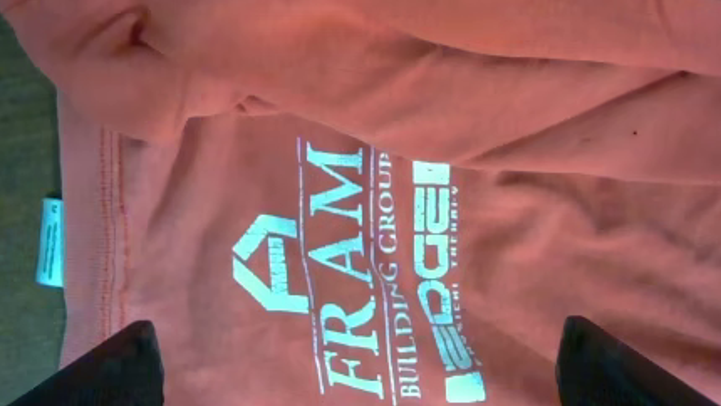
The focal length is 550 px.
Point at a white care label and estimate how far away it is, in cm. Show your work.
Pixel: (51, 245)
Edges: (49, 285), (54, 198)
Apparent size = √((54 - 49)² + (285 - 198)²) = 87 px
Real size ≈ 3.4 cm
Distance from the camera = focal length × real size / apparent size = 550 × 3.4 / 87 = 21.5 cm
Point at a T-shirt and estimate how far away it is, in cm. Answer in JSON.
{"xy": [438, 135], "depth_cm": 20.8}
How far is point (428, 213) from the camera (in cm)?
21.5
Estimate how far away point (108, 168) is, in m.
0.211
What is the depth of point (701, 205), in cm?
22.6
